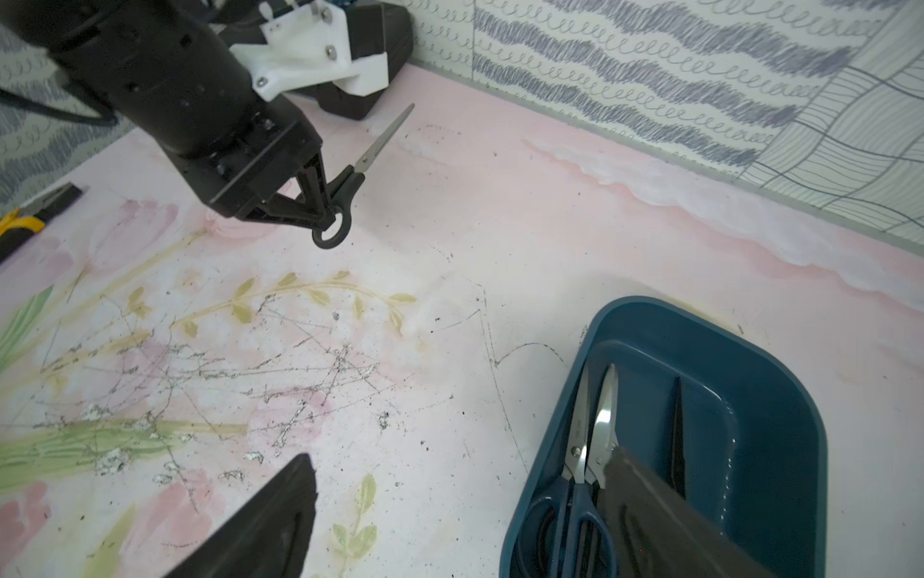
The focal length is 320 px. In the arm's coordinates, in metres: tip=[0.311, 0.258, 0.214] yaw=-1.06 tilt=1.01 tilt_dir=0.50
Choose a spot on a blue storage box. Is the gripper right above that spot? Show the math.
Blue storage box: pixel (755, 444)
Where the gripper would land: (454, 485)
Offset right in the picture ≈ 0.243 m
Offset up in the picture ≈ 0.029 m
Picture right, in the arm's axes = (cos(yaw), sin(yaw)) = (cos(-1.06), sin(-1.06)) = (0.489, -0.872)
Picture up, in the arm's axes = (-sin(yaw), cos(yaw)) = (0.872, 0.489)
Move = offset right × picture right + offset up × picture up = 0.243 × (0.489, -0.872) + 0.029 × (0.872, 0.489) = (0.144, -0.198) m
Target = tip + move = (0.311, 0.258) + (0.144, -0.198) = (0.455, 0.060) m
Length of the move = √(0.144² + (-0.198)²) = 0.245 m
Lined up (within 0.02 m)? 0.245 ≥ 0.02, so no
